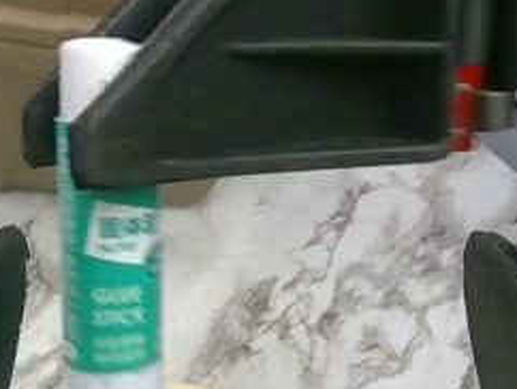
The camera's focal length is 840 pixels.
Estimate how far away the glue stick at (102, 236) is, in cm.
15.8
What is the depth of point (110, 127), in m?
0.15
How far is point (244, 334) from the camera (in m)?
0.59
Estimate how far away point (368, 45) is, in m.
0.17
